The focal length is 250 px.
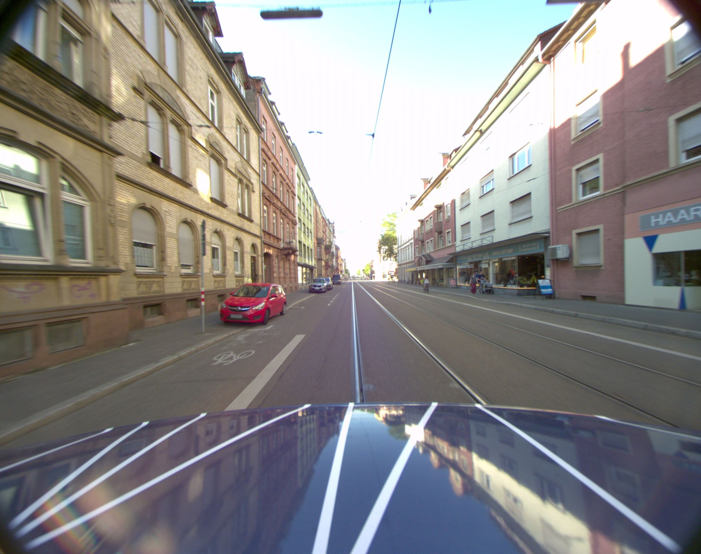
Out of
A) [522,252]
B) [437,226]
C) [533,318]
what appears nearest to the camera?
[533,318]

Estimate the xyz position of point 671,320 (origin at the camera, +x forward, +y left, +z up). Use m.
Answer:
(7.89, -10.24, -1.29)

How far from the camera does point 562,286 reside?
1333cm

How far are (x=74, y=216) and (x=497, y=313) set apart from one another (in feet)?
45.7

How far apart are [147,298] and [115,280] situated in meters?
2.67

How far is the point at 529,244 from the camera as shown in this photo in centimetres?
1557

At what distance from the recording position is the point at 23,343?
415 centimetres

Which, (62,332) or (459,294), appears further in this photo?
(459,294)

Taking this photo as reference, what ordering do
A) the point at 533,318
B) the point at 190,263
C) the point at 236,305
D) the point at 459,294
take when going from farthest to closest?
the point at 459,294 → the point at 190,263 → the point at 533,318 → the point at 236,305

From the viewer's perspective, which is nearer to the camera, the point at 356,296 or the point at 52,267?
the point at 52,267

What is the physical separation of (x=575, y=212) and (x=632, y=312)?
5566 millimetres

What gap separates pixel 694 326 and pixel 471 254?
16.8m

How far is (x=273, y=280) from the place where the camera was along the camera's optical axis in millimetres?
20948

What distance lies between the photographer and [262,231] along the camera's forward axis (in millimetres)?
18086

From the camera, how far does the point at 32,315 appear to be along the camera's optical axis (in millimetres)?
4336

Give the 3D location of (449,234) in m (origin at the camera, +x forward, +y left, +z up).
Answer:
(28.91, -11.51, 5.28)

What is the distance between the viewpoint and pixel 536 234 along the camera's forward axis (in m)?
14.9

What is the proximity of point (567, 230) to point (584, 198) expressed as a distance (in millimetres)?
1611

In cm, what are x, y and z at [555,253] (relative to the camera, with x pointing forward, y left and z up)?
(1319, -1089, 139)

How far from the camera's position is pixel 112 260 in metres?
5.78

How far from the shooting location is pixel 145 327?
7.80 m

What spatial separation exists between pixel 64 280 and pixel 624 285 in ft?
58.4

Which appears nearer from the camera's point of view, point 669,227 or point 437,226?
point 669,227
